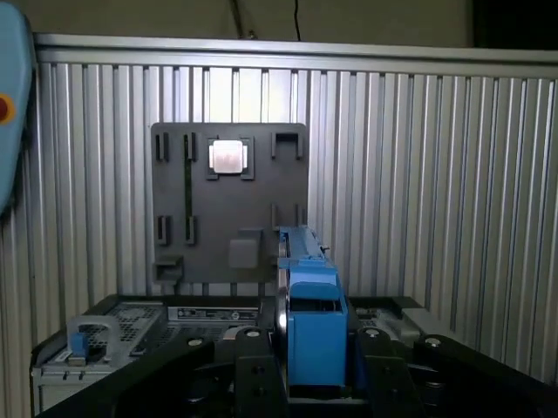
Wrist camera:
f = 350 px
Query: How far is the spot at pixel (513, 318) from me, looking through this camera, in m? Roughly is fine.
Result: 0.50
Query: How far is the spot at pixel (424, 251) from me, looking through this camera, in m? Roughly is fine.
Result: 0.48
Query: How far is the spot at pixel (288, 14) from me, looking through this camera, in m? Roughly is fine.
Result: 1.19
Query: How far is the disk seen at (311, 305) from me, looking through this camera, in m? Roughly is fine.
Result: 0.13
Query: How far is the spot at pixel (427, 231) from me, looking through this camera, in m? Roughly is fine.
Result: 0.48
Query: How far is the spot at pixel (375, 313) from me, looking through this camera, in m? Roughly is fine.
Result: 0.45
